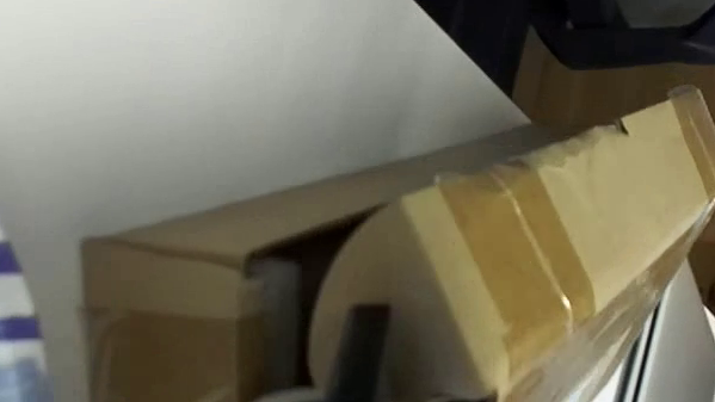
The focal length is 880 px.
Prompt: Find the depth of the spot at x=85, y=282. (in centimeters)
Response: Approximately 19.8 cm.

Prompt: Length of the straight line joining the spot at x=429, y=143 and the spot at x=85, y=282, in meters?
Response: Approximately 0.152 m.

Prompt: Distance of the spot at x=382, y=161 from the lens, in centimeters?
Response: Approximately 29.4 cm.

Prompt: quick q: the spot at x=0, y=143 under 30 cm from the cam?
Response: Yes.

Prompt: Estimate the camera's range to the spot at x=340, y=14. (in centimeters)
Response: Approximately 26.3 cm.

